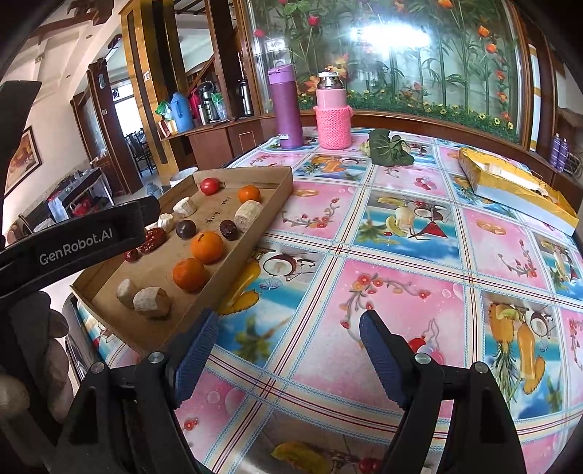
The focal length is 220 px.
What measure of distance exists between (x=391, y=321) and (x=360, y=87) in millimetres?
1418

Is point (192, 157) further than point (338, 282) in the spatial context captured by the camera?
Yes

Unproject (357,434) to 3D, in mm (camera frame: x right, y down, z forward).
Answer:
(43, 112, 98)

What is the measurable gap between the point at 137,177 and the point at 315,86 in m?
3.287

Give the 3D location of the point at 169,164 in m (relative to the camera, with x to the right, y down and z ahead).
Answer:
(-1.195, -0.878, 1.912)

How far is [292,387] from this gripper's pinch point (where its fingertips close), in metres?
0.054

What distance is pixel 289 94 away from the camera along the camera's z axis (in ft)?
1.421

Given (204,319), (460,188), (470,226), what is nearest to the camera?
(204,319)

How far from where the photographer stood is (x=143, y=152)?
330.1 cm

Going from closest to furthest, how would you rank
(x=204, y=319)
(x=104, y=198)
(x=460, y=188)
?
(x=204, y=319) < (x=460, y=188) < (x=104, y=198)

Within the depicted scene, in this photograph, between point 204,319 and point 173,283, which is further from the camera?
point 173,283

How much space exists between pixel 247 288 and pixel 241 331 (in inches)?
1.80

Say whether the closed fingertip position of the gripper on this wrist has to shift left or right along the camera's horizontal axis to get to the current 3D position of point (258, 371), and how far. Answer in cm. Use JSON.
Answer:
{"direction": "left", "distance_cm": 2.2}

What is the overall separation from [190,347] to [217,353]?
0.091 meters

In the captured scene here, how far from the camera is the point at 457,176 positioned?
0.329 meters

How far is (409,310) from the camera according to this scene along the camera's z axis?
160mm

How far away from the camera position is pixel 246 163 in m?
0.470

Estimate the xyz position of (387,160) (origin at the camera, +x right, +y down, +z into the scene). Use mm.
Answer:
(190, -174, 373)

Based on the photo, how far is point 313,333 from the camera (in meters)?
0.161

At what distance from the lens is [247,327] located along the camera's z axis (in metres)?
0.172

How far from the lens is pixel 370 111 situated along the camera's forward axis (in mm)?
1045

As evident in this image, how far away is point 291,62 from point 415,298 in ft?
5.051

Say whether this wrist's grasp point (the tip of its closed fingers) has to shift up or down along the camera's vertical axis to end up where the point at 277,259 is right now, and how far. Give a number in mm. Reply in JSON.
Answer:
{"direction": "up", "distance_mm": 28}

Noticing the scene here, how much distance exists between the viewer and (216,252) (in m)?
0.223

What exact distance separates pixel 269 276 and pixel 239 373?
0.314 ft

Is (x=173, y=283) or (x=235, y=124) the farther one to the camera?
(x=235, y=124)

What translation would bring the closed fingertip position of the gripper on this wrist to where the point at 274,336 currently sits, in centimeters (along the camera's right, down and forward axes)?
(-1.2, 2.9, 3.4)
